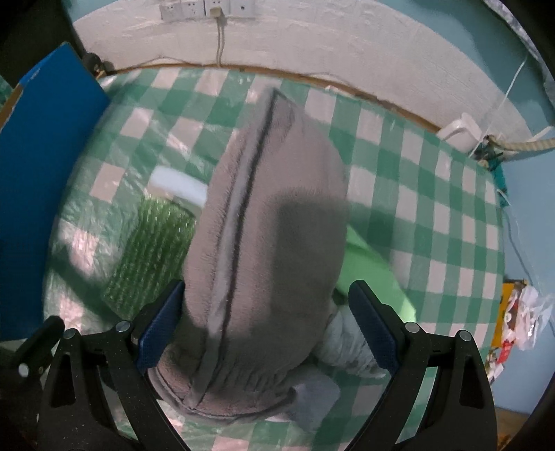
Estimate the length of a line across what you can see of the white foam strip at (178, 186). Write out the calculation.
Physical span ≈ 2.1 cm
Endpoints: (174, 196), (185, 173)
Span in the image = √((185 - 174)² + (196 - 173)²) = 25 px
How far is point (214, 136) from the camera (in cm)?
18.7
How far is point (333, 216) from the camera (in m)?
0.132
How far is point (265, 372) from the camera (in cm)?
9.4
